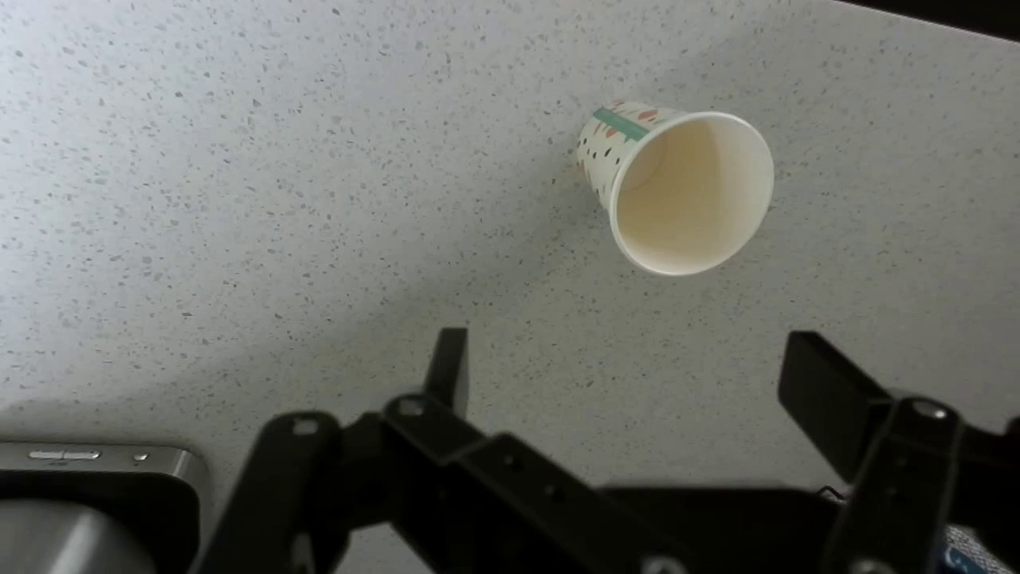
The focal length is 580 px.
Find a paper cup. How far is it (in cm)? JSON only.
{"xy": [678, 194], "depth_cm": 37.4}
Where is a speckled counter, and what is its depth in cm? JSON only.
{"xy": [279, 198], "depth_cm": 36.9}
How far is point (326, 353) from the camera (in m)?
0.427
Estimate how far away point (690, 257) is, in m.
0.328
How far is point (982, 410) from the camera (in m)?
0.606
